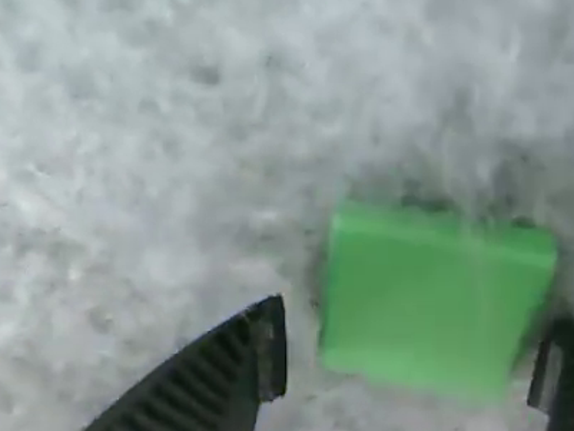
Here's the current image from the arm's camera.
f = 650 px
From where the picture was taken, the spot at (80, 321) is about 0.143 m away.
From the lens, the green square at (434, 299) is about 0.113 m away.
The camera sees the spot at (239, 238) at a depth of 0.120 m.
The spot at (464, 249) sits 0.106 m from the camera.
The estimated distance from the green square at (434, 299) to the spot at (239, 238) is 0.037 m.
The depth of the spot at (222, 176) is 0.114 m.
